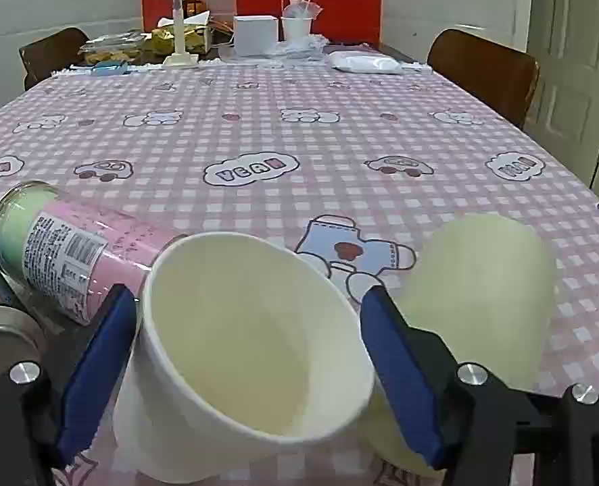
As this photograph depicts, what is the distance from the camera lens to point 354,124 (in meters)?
0.505

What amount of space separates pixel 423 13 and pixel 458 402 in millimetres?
1432

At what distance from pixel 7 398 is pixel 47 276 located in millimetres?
139

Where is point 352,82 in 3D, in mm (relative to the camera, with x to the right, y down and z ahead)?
(97, -274, 681)

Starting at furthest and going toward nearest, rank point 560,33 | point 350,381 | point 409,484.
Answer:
point 560,33
point 409,484
point 350,381

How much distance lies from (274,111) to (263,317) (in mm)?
446

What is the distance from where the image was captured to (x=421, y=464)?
14.7cm

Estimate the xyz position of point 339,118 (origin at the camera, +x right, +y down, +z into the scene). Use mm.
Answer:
(54, -159, 520)

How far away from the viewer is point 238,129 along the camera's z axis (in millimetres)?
476

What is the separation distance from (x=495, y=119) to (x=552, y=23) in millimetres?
1885

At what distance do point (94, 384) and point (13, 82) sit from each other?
159.3cm

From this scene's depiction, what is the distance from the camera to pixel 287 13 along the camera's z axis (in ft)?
2.781

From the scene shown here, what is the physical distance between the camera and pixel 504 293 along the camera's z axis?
0.154m

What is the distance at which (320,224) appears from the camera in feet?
1.046

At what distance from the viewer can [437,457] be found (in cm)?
7.1

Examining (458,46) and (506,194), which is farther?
(458,46)

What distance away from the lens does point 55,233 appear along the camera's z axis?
0.184 metres

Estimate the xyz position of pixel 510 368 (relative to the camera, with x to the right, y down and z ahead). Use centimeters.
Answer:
(7.9, 4.8, 13.7)

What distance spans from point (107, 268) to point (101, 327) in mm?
90

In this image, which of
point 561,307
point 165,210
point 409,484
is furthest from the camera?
point 165,210

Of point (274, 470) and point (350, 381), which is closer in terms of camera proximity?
point (350, 381)

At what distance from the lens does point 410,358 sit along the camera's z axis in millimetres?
91

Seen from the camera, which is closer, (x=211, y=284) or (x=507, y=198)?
(x=211, y=284)
